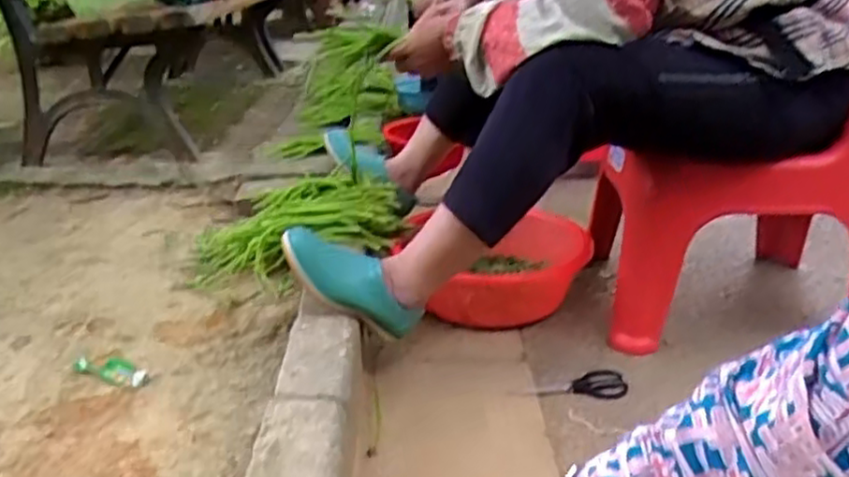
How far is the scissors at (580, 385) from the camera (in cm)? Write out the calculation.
Edges: (509, 393), (627, 393)
Actual size across the view ~ 17.1 cm
Apparent size = 627 - 509 = 118 px
Focal length ~ 720 px
Distance = focal length * actual size / apparent size = 720 * 17.1 / 118 = 104.3 cm
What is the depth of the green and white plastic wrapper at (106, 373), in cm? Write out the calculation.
Edges: (77, 358), (146, 382)
Actual size across the view ~ 10.2 cm
Apparent size = sqrt((146 - 77)**2 + (382 - 358)**2) = 73 px
Distance = focal length * actual size / apparent size = 720 * 10.2 / 73 = 100.6 cm
